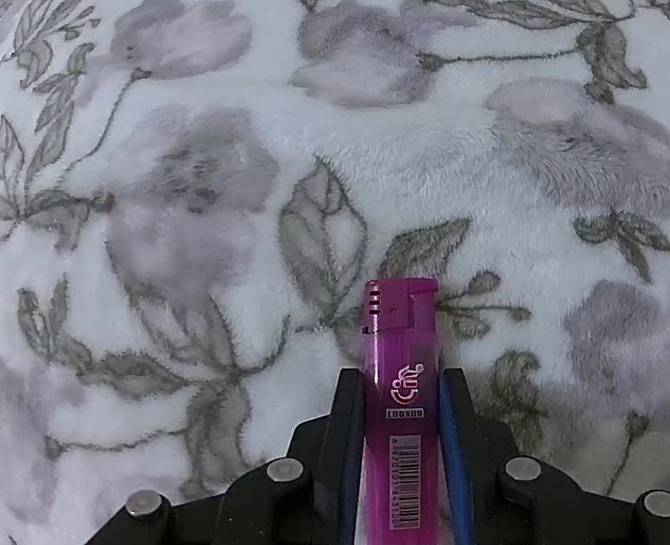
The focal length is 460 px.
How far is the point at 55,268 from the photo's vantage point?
14.7 cm

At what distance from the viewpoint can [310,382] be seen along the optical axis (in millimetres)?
129

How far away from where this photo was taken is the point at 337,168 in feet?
0.459

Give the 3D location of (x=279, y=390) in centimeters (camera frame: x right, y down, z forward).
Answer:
(-1.7, 3.4, 13.0)

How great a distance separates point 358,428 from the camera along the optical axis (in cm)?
10.3

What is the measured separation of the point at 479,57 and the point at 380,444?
5.09 inches

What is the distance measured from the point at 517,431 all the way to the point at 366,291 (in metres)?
0.060

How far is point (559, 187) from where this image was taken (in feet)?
0.426

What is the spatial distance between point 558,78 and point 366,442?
0.442ft

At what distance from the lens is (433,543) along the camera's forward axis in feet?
0.354

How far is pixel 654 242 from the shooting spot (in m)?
0.123

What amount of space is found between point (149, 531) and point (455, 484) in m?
0.060

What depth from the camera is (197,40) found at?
0.520 ft

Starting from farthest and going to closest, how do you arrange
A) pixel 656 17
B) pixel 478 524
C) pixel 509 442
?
pixel 656 17 → pixel 509 442 → pixel 478 524

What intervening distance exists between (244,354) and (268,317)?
0.013 metres

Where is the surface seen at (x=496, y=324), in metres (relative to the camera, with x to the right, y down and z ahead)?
(0.046, 0.015, 0.125)

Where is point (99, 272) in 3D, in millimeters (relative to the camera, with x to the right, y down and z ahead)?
(-82, 0, 144)

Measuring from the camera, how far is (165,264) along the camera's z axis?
0.141m

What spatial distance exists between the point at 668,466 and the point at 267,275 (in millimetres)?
142

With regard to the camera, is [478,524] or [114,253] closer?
[478,524]

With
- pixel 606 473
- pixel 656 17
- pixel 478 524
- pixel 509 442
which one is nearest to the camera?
pixel 478 524

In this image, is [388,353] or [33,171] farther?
[33,171]
